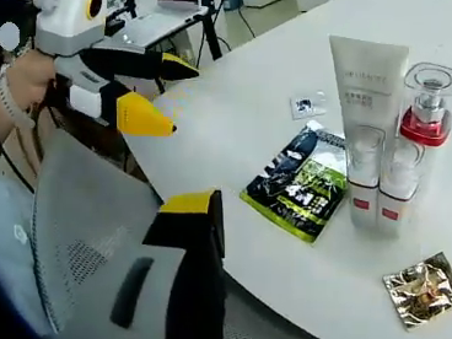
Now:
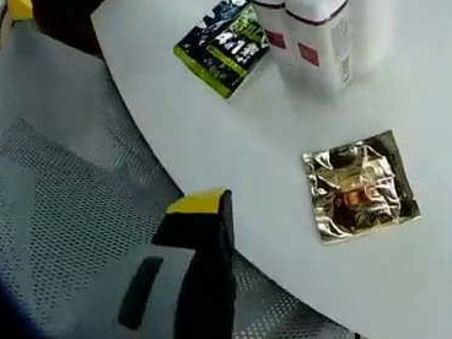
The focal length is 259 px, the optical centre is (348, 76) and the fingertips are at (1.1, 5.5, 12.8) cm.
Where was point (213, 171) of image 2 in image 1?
[311, 301]
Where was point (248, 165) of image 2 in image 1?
[342, 292]
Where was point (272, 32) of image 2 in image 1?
[359, 199]
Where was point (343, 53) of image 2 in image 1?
[411, 209]
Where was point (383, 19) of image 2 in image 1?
[435, 182]
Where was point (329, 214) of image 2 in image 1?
[410, 311]
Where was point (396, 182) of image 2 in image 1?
[450, 283]
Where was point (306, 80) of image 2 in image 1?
[379, 227]
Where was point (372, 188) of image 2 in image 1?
[435, 290]
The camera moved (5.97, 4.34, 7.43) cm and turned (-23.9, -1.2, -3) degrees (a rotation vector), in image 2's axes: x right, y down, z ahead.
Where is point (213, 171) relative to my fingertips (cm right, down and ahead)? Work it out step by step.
Same point in image 1: (311, 301)
Lens distortion: too large to triangulate
Depth: about 16.3 cm
Right of the camera: about -10.0 cm
Down from the camera: about 7.0 cm
Offset = (right, down, depth) - fingertips = (-10.0, 7.0, 16.3) - (1.1, 5.5, 12.8) = (-11.1, 1.5, 3.5) cm
Would closing now pinch that exact spot? no
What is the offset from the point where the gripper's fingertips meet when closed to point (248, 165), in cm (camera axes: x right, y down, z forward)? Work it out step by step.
Same point in image 1: (342, 292)
Lens distortion: large, but it has little effect on this depth
With the camera's turn undone = (342, 292) rotated by (23.9, 1.2, 3) degrees = (342, 150)
Shift in x = 342 - 248 = 94 px
Pixels from centre = 342 - 348 = -6 px
Depth = (focal length * move right - pixels from centre * move ahead) / shift = (259 * 5.97 - (-6) * 7.43) / 94 = (1546.23 - (-44.58)) / 94 = 1590.81 / 94 = 16.9 cm
Right of the camera: about -7.2 cm
Down from the camera: about 6.4 cm
Offset = (right, down, depth) - fingertips = (-7.2, 6.4, 16.9) - (1.1, 5.5, 12.8) = (-8.3, 0.9, 4.1) cm
Would closing now pinch that exact spot? no
